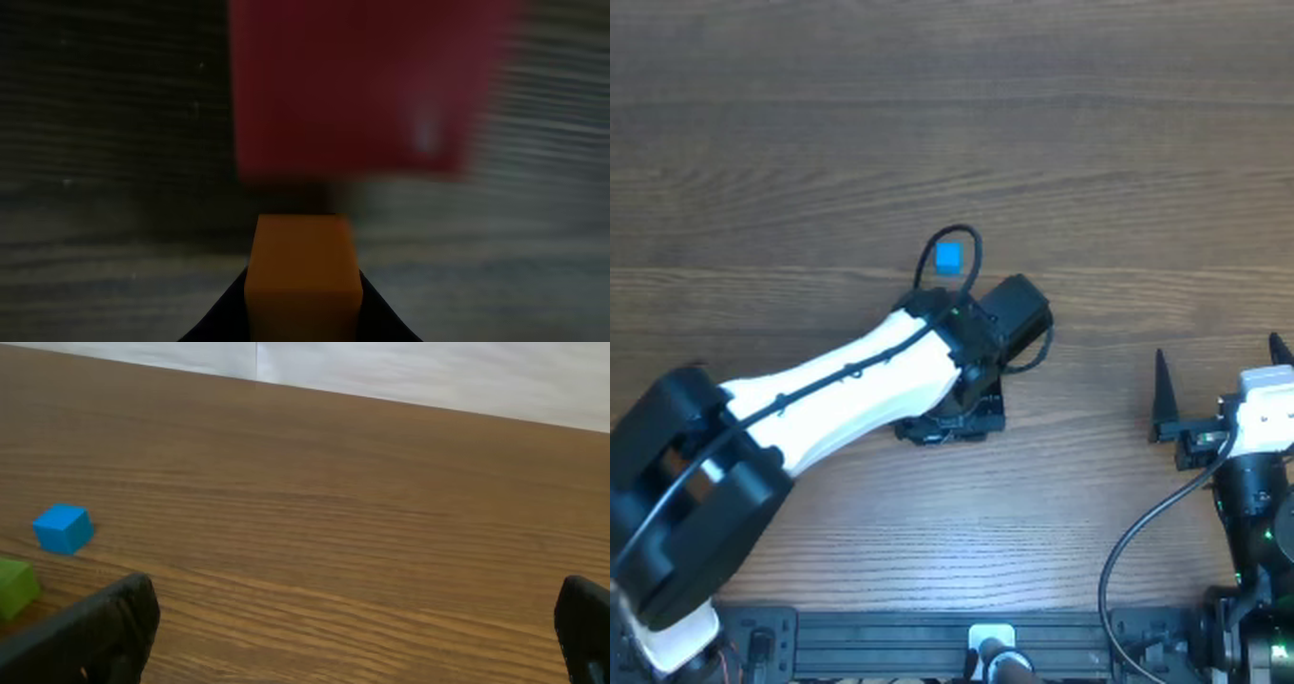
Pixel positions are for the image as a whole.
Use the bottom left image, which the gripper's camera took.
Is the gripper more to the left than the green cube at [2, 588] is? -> Nope
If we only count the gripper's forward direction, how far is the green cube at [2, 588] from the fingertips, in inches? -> About 4.5 in, forward only.
